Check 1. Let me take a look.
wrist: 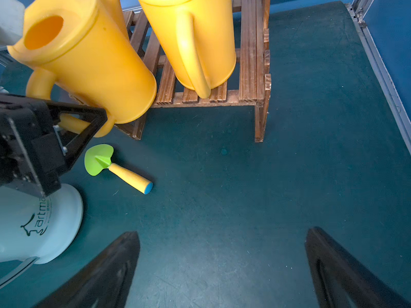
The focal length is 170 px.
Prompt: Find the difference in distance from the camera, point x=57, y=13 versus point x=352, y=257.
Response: 9 centimeters

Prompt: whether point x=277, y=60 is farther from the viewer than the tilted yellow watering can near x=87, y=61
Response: yes

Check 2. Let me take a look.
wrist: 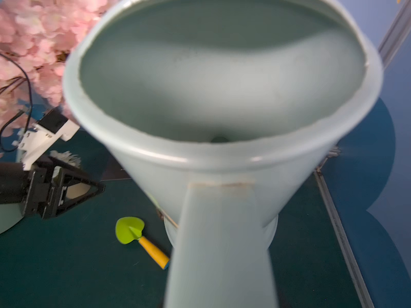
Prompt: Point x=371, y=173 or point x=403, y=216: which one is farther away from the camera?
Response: point x=371, y=173

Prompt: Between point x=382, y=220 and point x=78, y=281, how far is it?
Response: 82 centimeters

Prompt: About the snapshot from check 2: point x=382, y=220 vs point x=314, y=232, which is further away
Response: point x=314, y=232

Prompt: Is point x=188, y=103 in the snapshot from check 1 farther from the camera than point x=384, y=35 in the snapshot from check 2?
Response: no

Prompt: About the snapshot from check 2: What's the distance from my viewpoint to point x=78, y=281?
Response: 47 centimeters

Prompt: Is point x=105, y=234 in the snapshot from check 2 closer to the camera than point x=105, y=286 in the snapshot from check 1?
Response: no

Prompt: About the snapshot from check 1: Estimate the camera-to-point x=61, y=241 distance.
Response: 36 centimeters

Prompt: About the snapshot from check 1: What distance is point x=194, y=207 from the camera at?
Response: 35 centimeters

